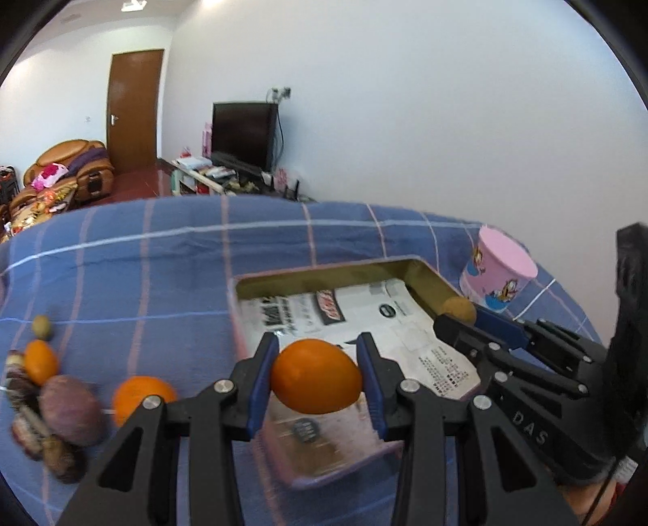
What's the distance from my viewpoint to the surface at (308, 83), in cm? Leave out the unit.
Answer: 109.0
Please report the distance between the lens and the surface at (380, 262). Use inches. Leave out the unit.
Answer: 9.5
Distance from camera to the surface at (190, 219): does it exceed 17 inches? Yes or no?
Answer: No
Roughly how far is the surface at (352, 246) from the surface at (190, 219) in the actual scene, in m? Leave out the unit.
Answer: 0.180
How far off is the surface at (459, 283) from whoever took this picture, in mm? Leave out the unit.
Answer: 311
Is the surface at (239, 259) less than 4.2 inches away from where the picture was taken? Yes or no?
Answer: No
